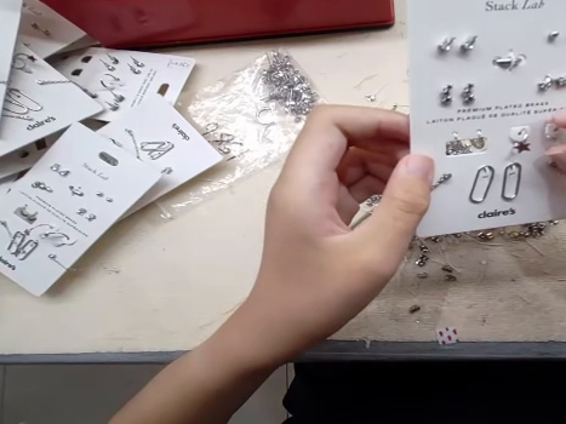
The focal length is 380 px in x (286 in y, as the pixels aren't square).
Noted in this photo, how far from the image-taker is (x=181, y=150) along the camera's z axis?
10.40 inches

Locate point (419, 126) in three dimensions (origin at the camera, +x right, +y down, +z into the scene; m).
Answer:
(0.049, -0.041, 0.129)

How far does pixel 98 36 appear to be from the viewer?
296 millimetres

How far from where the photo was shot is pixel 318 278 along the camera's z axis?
5.29 inches

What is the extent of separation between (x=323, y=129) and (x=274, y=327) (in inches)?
3.89

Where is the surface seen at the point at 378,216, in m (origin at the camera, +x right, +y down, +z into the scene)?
(0.034, 0.002, 0.130)

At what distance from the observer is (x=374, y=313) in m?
0.229

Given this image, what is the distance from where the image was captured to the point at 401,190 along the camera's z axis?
128 mm

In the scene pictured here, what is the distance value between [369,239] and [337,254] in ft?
0.042

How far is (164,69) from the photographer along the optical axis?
0.912 ft

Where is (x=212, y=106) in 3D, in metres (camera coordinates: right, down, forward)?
(-0.045, -0.095, 0.271)

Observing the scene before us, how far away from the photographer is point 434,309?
218 mm

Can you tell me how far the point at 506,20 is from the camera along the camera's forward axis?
0.356 feet

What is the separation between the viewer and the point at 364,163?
16.7 centimetres
